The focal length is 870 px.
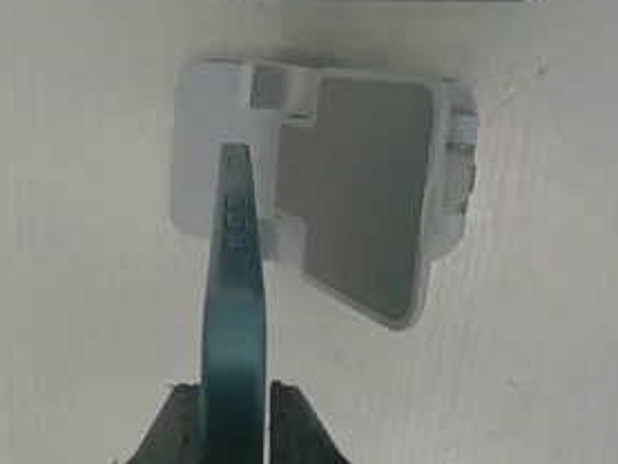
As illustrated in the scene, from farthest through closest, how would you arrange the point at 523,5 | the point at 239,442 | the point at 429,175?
the point at 523,5 > the point at 429,175 > the point at 239,442

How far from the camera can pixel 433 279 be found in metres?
0.341

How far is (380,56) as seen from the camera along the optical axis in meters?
0.329

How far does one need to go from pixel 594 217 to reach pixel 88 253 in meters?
0.196

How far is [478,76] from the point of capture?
0.329 metres

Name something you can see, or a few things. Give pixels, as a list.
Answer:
- phone stand [346, 199]

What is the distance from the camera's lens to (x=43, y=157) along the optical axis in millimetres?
339

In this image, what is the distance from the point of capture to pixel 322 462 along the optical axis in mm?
103

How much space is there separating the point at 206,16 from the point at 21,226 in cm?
11.0

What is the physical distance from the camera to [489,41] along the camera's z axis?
327mm

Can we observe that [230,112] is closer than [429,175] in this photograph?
No

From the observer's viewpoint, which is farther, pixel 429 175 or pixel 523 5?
pixel 523 5

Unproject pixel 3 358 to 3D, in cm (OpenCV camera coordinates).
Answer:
(-12.8, 5.2, 35.2)

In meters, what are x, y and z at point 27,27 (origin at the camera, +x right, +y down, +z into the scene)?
(-0.108, -0.078, 0.332)

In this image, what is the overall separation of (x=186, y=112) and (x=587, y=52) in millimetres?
148

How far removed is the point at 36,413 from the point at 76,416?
0.057 feet

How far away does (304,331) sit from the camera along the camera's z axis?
1.134 feet

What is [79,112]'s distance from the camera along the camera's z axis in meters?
0.336
